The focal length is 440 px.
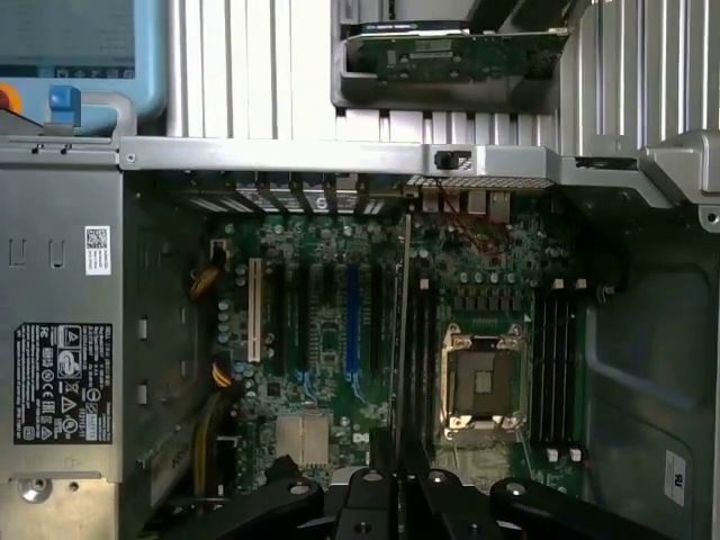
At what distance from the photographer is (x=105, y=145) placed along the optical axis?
225 millimetres

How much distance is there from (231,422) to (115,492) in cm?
14.5

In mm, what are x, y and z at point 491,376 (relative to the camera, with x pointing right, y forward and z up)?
(116, 389, -89)

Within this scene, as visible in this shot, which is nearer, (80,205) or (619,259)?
(80,205)

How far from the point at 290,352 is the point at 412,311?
0.364ft

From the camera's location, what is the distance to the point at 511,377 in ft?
1.28

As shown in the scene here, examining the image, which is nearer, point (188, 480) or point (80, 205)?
point (80, 205)

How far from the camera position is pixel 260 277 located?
0.36 m

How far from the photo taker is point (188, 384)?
13.08 inches

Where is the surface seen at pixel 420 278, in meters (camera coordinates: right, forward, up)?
(0.052, 0.379, -0.003)

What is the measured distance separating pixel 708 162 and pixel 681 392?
0.14m

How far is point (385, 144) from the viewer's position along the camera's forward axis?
23.0 centimetres

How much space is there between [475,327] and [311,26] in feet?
1.01

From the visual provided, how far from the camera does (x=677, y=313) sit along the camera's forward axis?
0.935 ft

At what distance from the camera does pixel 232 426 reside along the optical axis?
377 millimetres

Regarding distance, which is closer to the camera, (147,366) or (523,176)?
(523,176)

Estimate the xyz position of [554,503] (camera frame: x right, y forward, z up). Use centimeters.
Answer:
(4.2, 9.4, -4.9)

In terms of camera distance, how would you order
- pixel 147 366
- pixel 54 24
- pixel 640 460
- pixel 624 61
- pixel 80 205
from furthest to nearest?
pixel 624 61, pixel 54 24, pixel 640 460, pixel 147 366, pixel 80 205

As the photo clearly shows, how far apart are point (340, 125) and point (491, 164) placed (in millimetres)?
203

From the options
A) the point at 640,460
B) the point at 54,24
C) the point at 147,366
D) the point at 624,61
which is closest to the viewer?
the point at 147,366

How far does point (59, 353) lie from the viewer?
0.23 meters

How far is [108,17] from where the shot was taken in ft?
1.17

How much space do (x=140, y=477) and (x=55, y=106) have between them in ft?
0.69
